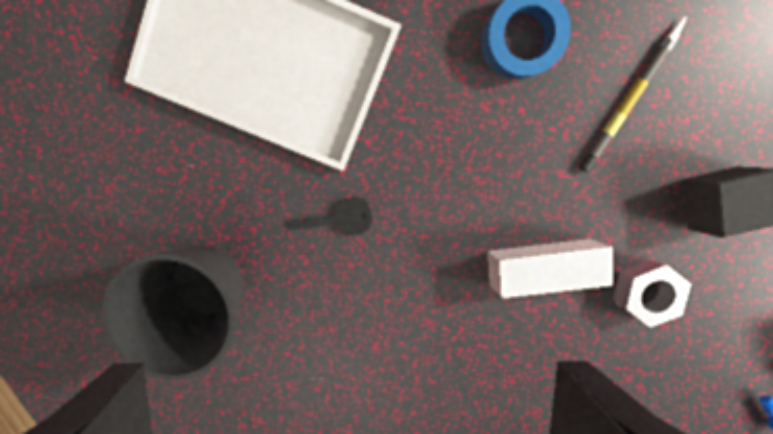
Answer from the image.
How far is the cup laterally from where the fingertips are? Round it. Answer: 12 centimeters left
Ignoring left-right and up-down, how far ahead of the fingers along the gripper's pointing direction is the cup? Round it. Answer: approx. 24 centimeters
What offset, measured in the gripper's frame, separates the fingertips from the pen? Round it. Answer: 19 centimeters right / 8 centimeters up / 25 centimeters forward
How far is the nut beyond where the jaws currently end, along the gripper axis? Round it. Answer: approx. 25 centimeters
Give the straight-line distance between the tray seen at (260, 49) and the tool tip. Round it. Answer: approx. 29 centimeters
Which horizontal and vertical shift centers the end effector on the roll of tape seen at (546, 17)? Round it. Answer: 12 centimeters right / 13 centimeters up
